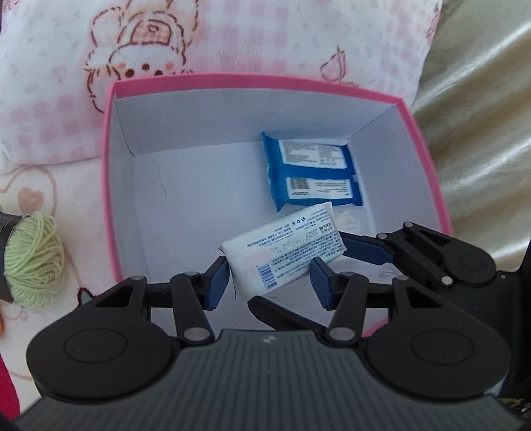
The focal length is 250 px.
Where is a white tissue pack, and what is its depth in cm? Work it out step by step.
Pixel: (282, 253)
Edge pixels: (273, 222), (296, 279)
Size in the image = √((296 − 273)² + (279 − 222)²) = 61 px
Physical size ≈ 3.8 cm
Distance = focal length × physical size / size in the image = 250 × 3.8 / 61 = 15.6 cm
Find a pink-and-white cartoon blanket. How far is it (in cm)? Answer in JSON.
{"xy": [232, 39], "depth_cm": 18.7}
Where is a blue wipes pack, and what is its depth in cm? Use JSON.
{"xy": [314, 172], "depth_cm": 26.5}
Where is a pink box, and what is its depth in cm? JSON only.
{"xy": [110, 185], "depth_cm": 11.3}
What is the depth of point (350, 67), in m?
0.25
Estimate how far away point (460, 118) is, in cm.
44.7
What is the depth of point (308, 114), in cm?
23.7
